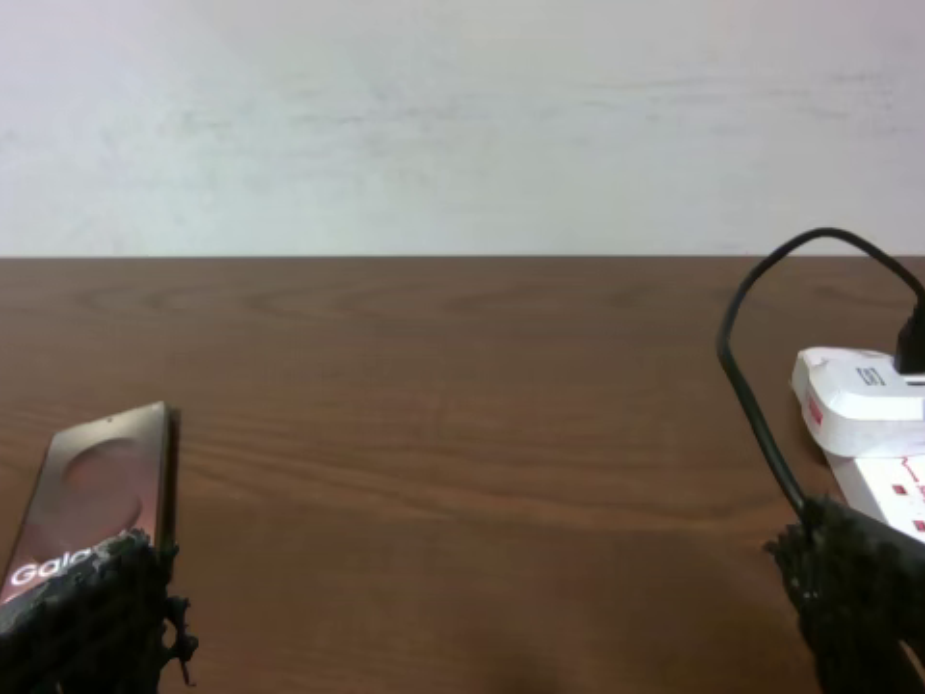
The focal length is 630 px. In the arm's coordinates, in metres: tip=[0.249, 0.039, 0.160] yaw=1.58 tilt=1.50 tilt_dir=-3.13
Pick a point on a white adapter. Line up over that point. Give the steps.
White adapter: at (891, 421)
Going straight down, the gripper lands: below the picture
Offset right in the picture ≈ 0.198 m
Offset up in the picture ≈ 0.174 m
Picture right, in the arm's axes = (cos(yaw), sin(yaw)) = (cos(1.58), sin(1.58)) = (-0.009, 1.000)
Picture up, in the arm's axes = (-sin(yaw), cos(yaw)) = (-1.000, -0.009)
Move = offset right × picture right + offset up × picture up = 0.198 × (-0.009, 1.000) + 0.174 × (-1.000, -0.009) = (-0.176, 0.196) m
Goal = tip + move = (0.249, 0.039) + (-0.176, 0.196) = (0.073, 0.235) m
Length of the move = √((-0.176)² + 0.196²) = 0.263 m
Lined up before moving (within 0.02 m)? 0.263 ≥ 0.02, so no
